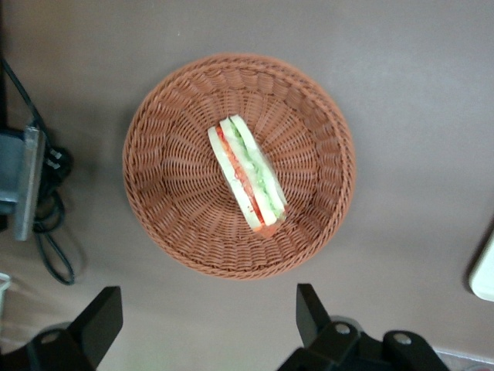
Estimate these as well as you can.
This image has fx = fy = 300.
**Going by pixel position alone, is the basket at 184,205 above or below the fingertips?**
above

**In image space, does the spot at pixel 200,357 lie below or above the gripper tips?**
below

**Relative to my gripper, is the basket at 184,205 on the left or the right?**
left

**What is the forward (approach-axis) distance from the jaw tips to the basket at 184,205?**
approximately 277 mm

